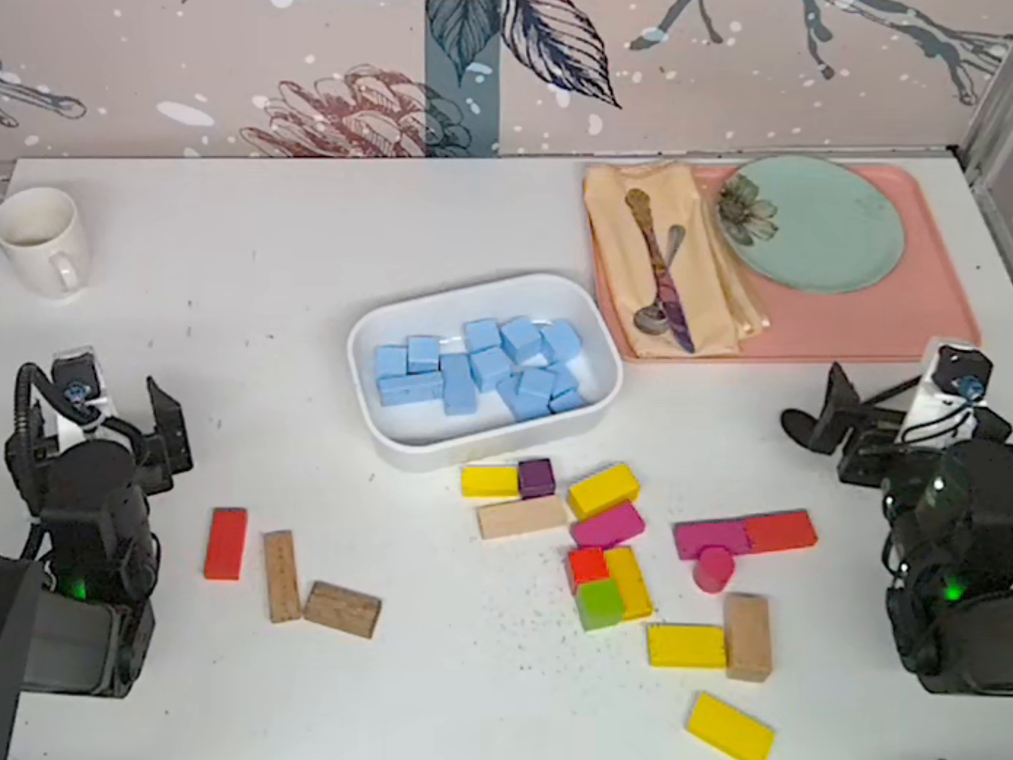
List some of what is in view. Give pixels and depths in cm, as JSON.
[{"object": "green block", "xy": [601, 600], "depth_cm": 87.9}, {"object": "red block", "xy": [774, 530], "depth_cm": 92.9}, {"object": "wooden block", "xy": [748, 616], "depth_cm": 86.6}, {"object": "green ceramic plate", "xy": [814, 225], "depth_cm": 114.9}]
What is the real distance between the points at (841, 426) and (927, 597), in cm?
15.0
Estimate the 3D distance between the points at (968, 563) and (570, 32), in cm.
66.4
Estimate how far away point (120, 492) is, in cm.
70.9
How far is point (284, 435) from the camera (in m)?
0.988
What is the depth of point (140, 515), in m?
0.742
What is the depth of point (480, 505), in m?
0.958
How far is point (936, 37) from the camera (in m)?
1.148
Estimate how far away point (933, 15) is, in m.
1.123
